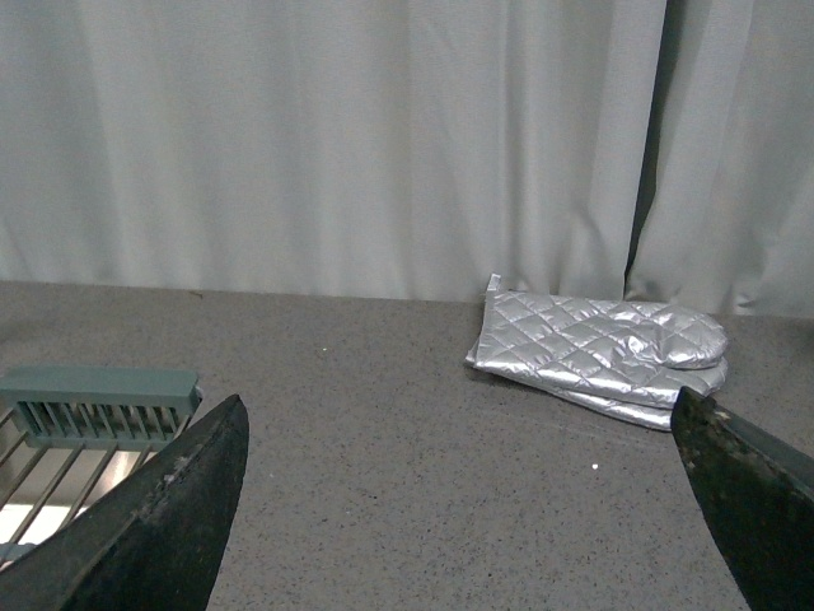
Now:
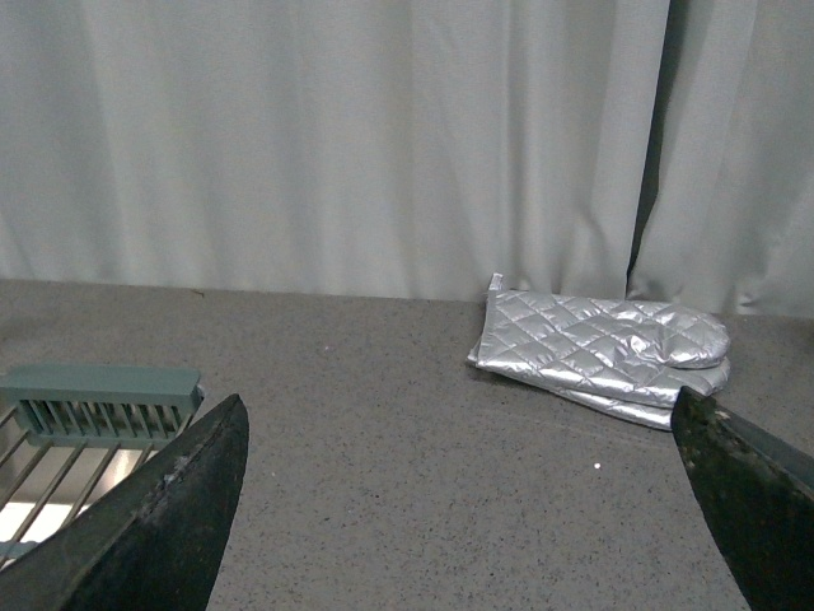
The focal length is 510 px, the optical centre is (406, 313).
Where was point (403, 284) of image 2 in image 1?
[401, 285]
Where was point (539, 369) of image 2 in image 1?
[537, 370]
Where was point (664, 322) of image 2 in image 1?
[662, 323]
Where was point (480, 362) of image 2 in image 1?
[478, 362]
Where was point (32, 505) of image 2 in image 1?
[30, 507]
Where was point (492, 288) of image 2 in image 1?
[490, 289]
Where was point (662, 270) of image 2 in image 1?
[659, 271]
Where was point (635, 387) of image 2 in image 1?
[633, 388]
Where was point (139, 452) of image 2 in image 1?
[137, 454]
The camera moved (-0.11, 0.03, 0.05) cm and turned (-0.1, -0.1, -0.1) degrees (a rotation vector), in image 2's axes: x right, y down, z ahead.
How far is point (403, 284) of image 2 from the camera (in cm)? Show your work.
In image 1: (401, 285)
Lens distortion: small
Corrected for the turn = (401, 285) rotated by (0.1, 0.1, 0.1) degrees = (402, 284)
Disparity in x = 402 − 403 = -1 px, too small to triangulate
Estimated depth ≈ 64.5 cm
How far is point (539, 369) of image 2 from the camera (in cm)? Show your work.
In image 1: (537, 370)
Lens distortion: small
Corrected for the turn = (537, 370) rotated by (0.1, 0.1, 0.1) degrees = (538, 369)
Disparity in x = 538 − 539 = -1 px, too small to triangulate
Estimated depth ≈ 49.4 cm
